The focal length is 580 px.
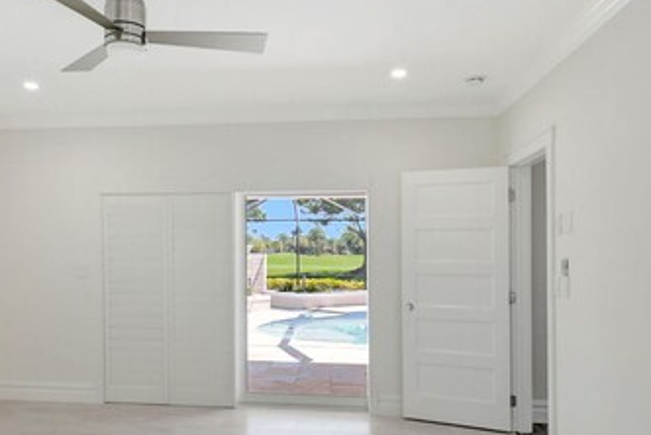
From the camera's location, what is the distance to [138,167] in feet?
16.7

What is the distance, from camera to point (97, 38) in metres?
3.36

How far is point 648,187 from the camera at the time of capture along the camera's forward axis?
2.63 meters

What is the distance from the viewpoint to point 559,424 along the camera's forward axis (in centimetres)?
351

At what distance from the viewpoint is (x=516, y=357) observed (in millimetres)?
4442

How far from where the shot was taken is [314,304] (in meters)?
11.2

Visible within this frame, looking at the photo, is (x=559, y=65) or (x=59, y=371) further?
(x=59, y=371)

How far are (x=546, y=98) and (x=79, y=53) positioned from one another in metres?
2.96

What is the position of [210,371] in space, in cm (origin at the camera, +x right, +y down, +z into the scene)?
(-102, 137, 493)

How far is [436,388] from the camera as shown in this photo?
464 cm

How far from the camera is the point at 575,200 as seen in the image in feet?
11.1

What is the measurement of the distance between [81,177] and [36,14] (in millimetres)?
2311

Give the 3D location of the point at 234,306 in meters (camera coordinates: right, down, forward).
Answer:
(-0.81, 0.79, 4.95)

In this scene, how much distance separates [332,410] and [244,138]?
8.22 feet

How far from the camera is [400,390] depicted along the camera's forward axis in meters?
4.84

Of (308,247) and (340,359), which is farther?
(308,247)

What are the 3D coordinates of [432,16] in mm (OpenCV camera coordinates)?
(546, -1046, 3241)

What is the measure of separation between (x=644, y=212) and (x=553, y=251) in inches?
40.2

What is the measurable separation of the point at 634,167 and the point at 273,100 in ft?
9.19

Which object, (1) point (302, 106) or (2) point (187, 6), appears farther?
(1) point (302, 106)

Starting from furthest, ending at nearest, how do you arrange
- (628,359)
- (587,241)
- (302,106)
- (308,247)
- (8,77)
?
(308,247)
(302,106)
(8,77)
(587,241)
(628,359)

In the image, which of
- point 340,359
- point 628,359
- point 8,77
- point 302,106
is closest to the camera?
point 628,359

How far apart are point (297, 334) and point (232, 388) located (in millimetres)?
4628
